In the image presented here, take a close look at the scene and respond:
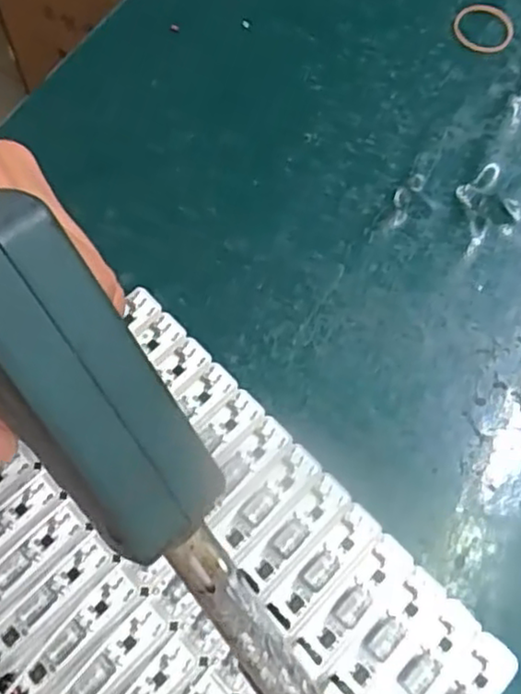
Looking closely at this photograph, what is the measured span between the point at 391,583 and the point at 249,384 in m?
0.088

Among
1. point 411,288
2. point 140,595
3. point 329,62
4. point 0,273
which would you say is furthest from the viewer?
point 329,62

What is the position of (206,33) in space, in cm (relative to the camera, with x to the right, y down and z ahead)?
(-2.8, -16.1, 34.0)

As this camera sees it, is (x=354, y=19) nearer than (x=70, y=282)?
No

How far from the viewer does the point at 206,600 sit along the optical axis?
0.169 m

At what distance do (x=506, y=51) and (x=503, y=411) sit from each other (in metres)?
0.193

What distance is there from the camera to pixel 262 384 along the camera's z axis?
273 mm

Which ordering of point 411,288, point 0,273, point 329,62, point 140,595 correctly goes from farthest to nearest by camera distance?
point 329,62
point 411,288
point 140,595
point 0,273

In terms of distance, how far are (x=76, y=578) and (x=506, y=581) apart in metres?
0.151

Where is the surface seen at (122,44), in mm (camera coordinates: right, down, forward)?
(-67, -148, 325)

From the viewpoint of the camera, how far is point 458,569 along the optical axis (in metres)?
0.250

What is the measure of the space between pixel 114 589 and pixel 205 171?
178 millimetres

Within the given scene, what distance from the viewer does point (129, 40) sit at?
32.7 centimetres

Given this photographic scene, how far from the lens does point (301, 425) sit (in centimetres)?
26.7

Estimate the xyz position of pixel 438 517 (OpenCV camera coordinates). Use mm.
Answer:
(65, 62, 257)

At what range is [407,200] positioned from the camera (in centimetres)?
30.8

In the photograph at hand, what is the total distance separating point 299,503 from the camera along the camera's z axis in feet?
0.835

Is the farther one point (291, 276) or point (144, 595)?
point (291, 276)

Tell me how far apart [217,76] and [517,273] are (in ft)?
0.560

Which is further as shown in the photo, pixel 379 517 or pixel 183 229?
pixel 183 229

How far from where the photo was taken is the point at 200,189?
30.5 centimetres

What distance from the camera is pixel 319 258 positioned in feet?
0.968

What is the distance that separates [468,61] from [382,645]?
0.274m
